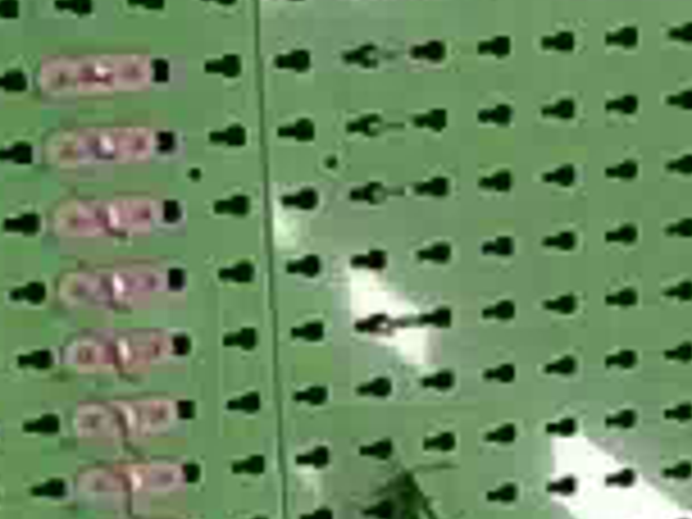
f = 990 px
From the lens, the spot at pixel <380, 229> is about 28.8 inches away.
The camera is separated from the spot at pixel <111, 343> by 27.5 inches.
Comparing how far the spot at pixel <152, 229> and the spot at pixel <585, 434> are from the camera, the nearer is the spot at pixel <152, 229>.
